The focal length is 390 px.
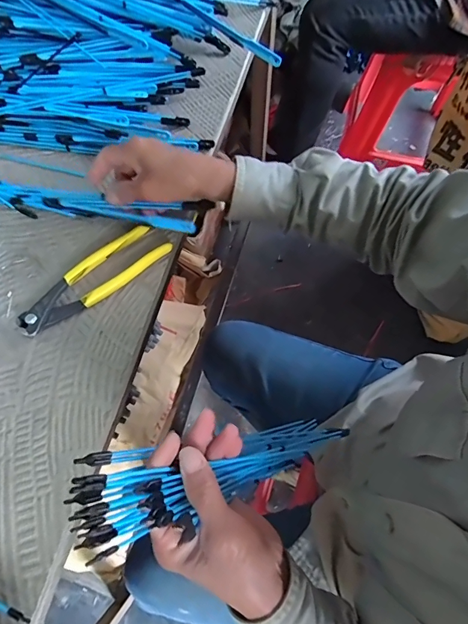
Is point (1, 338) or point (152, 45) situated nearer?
point (1, 338)

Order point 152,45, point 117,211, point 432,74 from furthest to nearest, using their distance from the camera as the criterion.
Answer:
point 432,74
point 152,45
point 117,211

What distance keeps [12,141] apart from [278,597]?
0.525 meters

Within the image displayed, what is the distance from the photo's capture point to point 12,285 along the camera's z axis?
1.338 ft

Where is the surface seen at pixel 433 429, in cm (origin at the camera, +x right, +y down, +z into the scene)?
(13.4, 7.9, 26.3)

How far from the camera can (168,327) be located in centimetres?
99.8

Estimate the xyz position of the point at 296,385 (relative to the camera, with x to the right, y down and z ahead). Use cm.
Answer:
(9.4, 11.0, 58.7)

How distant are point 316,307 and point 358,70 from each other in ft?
2.981

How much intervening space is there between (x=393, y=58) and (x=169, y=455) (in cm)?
108.3

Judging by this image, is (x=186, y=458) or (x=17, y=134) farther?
(x=17, y=134)

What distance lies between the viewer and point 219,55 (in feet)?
1.693

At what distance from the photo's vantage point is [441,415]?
0.261 metres

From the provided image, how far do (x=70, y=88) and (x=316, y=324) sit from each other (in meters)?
0.891

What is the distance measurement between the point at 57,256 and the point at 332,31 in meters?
0.805

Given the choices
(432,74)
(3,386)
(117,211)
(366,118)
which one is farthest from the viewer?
(366,118)

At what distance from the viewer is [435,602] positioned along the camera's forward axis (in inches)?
8.40

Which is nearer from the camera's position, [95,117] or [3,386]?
[3,386]

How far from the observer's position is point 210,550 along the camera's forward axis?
24.7 cm

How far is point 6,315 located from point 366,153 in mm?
1132

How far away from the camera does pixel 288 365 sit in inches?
23.50

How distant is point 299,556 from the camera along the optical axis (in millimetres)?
481

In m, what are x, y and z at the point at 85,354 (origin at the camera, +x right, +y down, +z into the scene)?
(-0.145, 0.042, 0.382)

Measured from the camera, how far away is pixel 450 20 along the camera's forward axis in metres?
0.790
